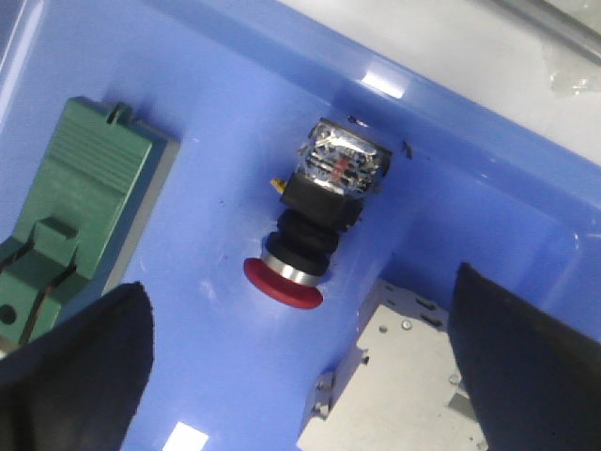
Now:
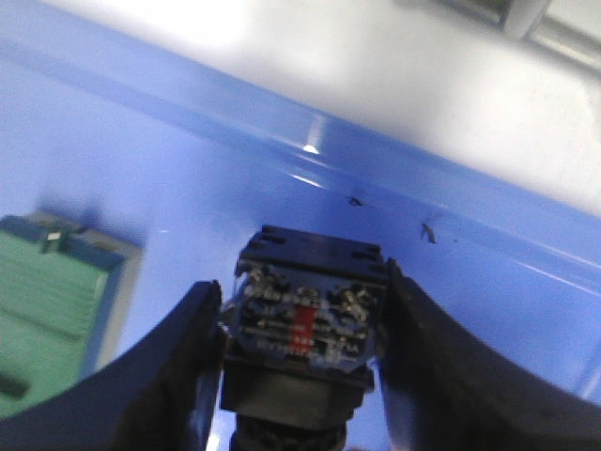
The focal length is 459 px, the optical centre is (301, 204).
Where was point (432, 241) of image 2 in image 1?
[409, 157]
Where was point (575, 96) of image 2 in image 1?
[537, 54]
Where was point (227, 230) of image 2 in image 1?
[249, 135]
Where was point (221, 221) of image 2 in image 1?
[244, 127]
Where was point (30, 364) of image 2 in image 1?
[83, 212]
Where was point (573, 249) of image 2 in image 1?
[515, 160]
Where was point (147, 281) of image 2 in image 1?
[179, 171]
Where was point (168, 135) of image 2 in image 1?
[212, 52]
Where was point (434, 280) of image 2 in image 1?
[409, 193]
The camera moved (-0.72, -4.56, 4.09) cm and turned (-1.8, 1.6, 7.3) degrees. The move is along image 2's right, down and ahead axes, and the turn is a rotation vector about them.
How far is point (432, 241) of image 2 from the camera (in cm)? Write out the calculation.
Match in image 1: (409, 157)
Lens distortion: small
With the camera's turn undone = (409, 157) rotated by (1.8, -1.6, -7.3) degrees = (388, 130)
Parallax in y = 130 - 241 = -111 px
Pixels from centre = 130 - 204 = -74 px
Depth = (focal length · move down - pixels from centre · move ahead) / parallax = (459 · (-4.56) - (-74) · 4.09) / (-111) = (-2093.04 - (-302.66)) / (-111) = -1790.38 / (-111) = 16.1 cm
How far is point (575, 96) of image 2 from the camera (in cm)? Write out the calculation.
Match in image 1: (537, 54)
Lens distortion: small
With the camera's turn undone = (537, 54) rotated by (1.8, -1.6, -7.3) degrees = (502, 12)
Parallax in y = 12 - 96 = -84 px
Pixels from centre = 12 - 204 = -192 px
Depth = (focal length · move down - pixels from centre · move ahead) / parallax = (459 · (-4.56) - (-192) · 4.09) / (-84) = (-2093.04 - (-785.28)) / (-84) = -1307.76 / (-84) = 15.6 cm
